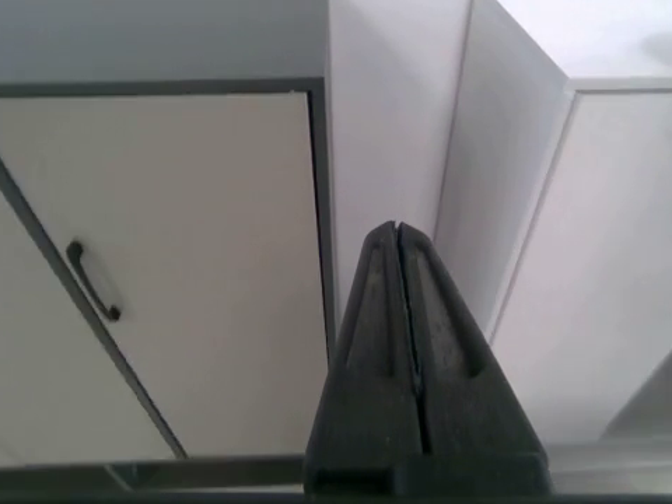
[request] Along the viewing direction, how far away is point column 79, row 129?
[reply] Approx. 12.3 in.
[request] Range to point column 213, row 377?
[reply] Approx. 20.6 in.
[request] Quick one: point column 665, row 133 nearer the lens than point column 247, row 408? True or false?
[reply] True.
